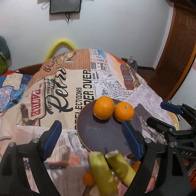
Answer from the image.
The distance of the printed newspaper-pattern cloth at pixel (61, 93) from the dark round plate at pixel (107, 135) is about 23.6cm.
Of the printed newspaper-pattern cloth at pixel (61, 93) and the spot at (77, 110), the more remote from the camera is the printed newspaper-pattern cloth at pixel (61, 93).
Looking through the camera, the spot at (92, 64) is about 50.1cm away.
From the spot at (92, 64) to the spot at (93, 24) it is 98.9cm.
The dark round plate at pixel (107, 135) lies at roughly 24.2cm from the camera.
